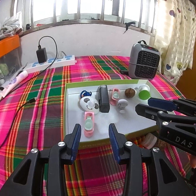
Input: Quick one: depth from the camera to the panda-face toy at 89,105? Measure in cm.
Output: 18.1
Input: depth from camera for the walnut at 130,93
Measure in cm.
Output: 22.1
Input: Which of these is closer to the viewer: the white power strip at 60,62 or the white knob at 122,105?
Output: white knob
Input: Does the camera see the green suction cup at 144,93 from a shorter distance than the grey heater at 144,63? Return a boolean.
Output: true
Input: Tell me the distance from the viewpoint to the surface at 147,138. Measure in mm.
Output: 136
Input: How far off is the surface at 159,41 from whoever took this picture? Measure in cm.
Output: 48.6
